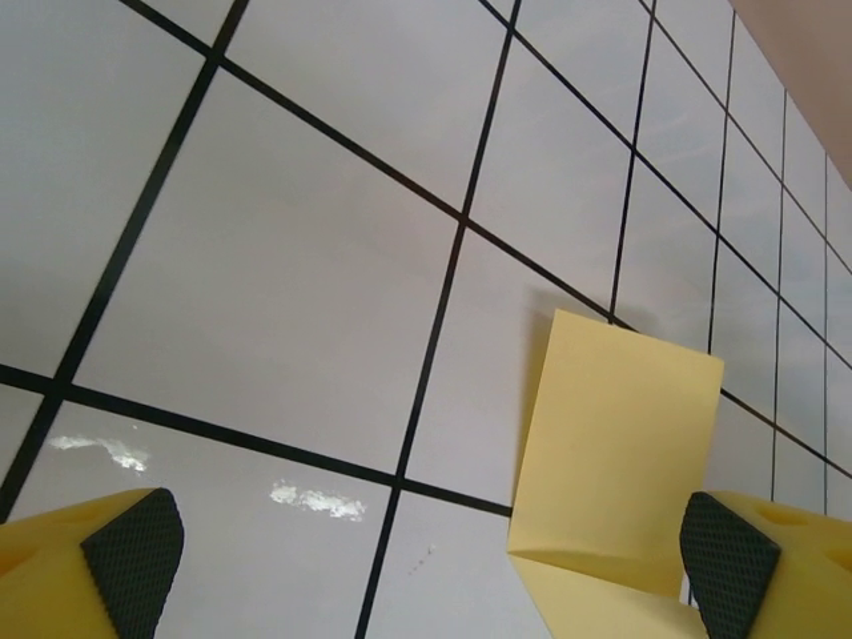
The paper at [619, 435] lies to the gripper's right.
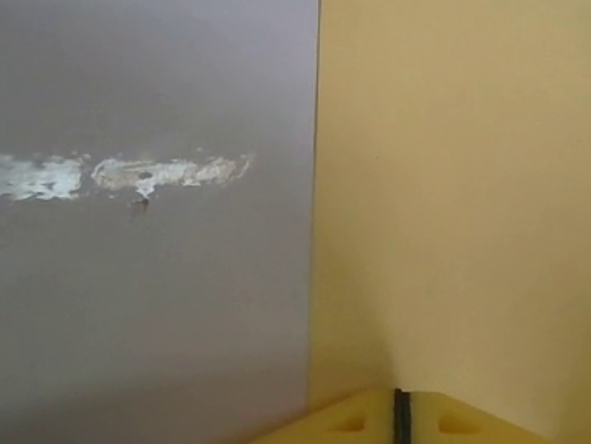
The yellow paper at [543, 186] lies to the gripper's right.
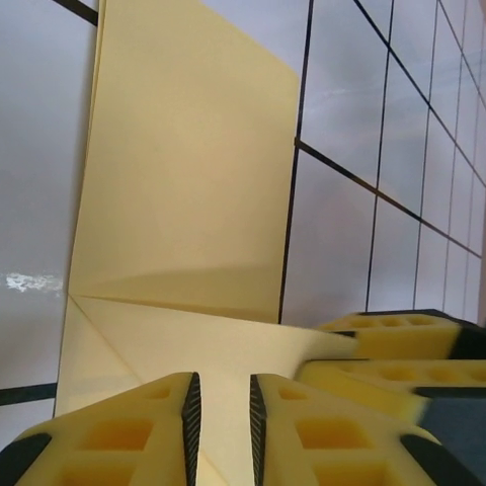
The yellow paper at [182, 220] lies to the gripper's left.
